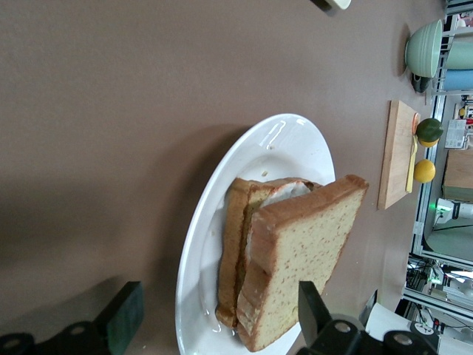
Input: Right or left: which way to slide the gripper toward the plate at x=284, y=146?
Output: right
Input: After going 200 millimetres forward, am I still short of the plate at x=284, y=146? True or false?
Output: false
Input: Is it an upward or downward move in the gripper's image to point at the plate at x=284, y=146?
Output: up
